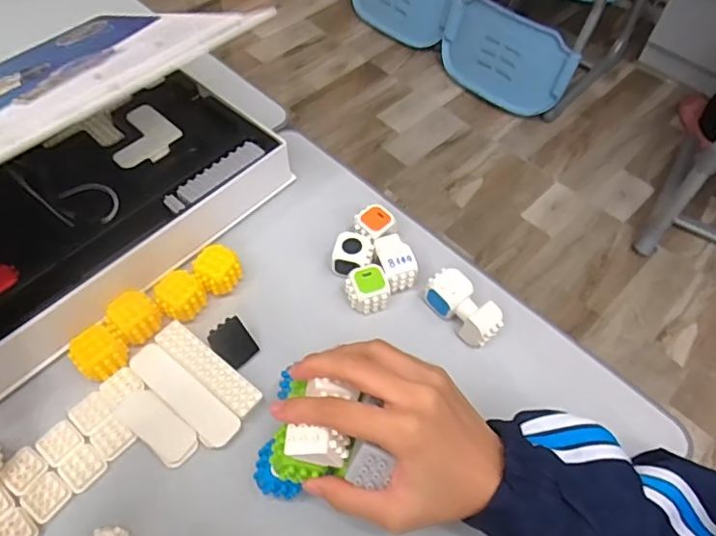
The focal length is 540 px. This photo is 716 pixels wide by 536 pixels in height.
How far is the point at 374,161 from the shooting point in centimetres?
139.1

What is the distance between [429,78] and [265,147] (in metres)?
1.210

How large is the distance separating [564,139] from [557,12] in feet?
1.425

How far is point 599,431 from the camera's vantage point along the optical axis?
376mm

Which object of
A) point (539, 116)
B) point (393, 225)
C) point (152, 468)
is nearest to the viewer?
point (152, 468)

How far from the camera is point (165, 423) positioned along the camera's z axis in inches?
16.40

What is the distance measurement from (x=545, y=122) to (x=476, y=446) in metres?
1.404

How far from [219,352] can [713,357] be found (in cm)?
114.2

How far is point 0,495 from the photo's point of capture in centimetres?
38.6

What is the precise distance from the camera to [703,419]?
106.3 cm

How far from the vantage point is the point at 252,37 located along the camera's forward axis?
1.614m

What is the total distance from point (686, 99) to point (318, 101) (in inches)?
42.34

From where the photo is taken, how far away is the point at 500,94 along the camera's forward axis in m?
1.545

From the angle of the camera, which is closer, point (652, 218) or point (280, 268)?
point (280, 268)

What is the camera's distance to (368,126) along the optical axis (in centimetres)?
146.6

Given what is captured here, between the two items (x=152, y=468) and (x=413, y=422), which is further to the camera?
(x=152, y=468)

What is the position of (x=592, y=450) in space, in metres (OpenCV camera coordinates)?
(0.158, 0.123, 0.366)

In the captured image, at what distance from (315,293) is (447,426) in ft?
0.720

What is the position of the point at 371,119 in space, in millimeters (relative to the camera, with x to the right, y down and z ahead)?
(36, -411, 1498)

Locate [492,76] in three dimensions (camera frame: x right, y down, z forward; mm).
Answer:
(379, -540, 1530)

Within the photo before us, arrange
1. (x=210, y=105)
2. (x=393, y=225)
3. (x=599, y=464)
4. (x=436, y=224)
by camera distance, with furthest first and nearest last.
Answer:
1. (x=436, y=224)
2. (x=210, y=105)
3. (x=393, y=225)
4. (x=599, y=464)

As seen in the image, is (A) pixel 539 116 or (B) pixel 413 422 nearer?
(B) pixel 413 422

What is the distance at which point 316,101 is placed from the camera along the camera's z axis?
154.5 centimetres
